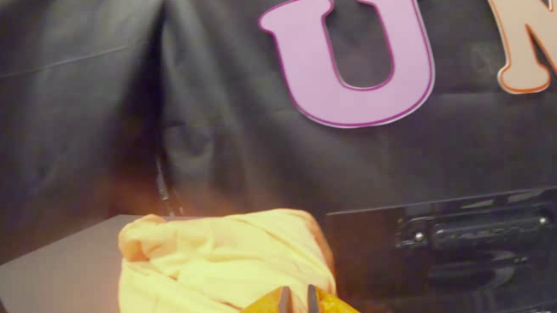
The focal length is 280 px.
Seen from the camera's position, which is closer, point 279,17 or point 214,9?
point 279,17

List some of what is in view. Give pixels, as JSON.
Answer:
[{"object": "yellow garment", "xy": [204, 269]}, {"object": "grey tabletop", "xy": [51, 296]}]

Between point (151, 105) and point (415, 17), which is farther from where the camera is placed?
point (151, 105)

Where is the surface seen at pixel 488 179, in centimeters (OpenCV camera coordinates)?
(35.4, 3.7, 37.8)

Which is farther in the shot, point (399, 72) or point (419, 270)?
point (399, 72)

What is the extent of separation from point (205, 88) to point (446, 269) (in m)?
0.556

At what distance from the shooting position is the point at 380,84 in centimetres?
42.5

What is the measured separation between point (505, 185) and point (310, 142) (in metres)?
0.371

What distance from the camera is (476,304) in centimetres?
23.6

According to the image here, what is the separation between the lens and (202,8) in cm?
52.2

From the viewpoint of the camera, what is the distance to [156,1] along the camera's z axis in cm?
51.0

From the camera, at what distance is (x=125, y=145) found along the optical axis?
517mm

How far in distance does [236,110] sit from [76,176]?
355 millimetres

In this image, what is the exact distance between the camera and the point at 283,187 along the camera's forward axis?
0.565 meters

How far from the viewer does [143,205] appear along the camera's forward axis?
1.878 feet

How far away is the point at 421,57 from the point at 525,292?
41.7 centimetres

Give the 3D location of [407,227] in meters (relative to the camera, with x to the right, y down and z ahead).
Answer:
(0.134, 0.083, 0.260)

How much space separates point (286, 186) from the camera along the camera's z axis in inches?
22.11
